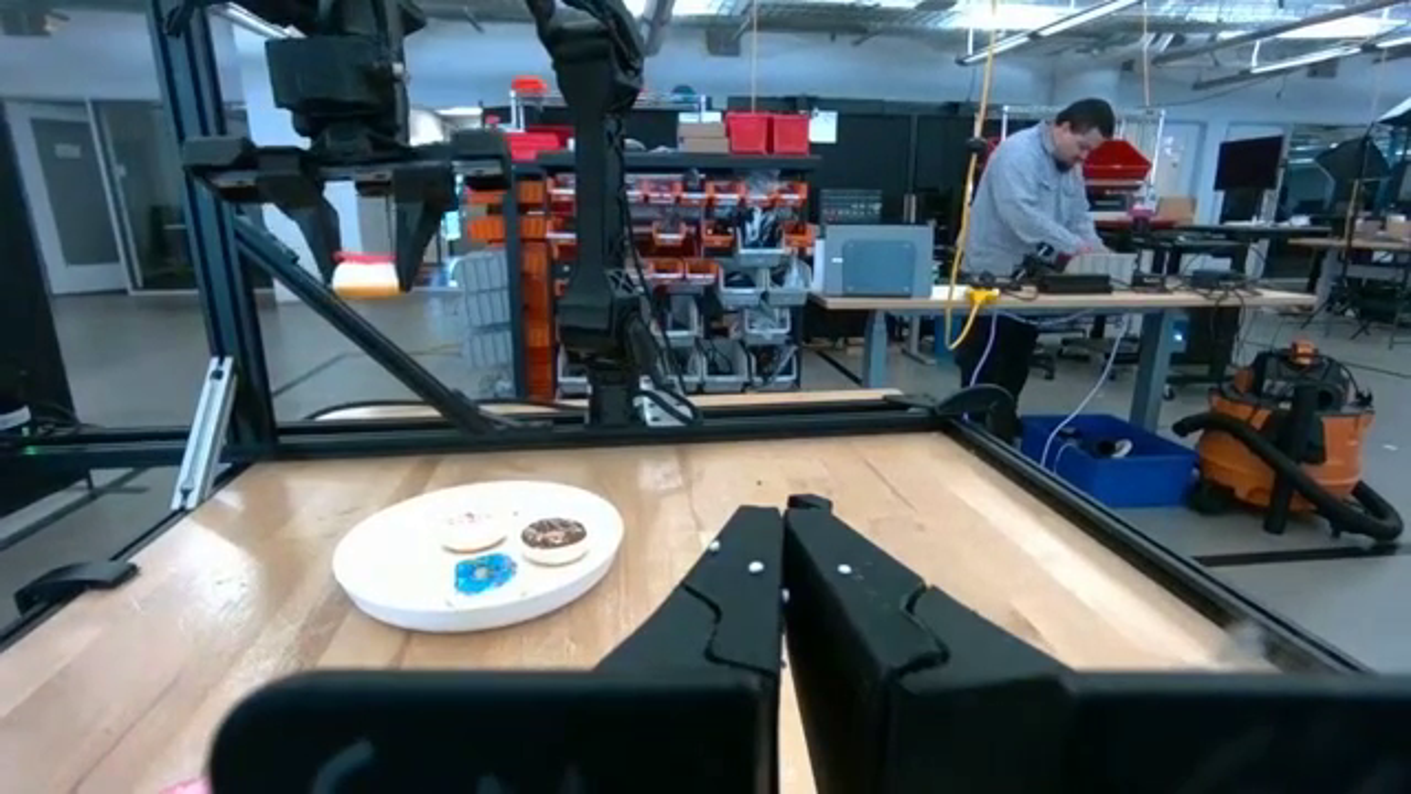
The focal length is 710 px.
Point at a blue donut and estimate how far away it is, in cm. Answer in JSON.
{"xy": [481, 572], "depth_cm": 46.7}
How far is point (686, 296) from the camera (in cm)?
234.8
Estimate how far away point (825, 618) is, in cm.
7.7
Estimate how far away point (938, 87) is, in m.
4.891
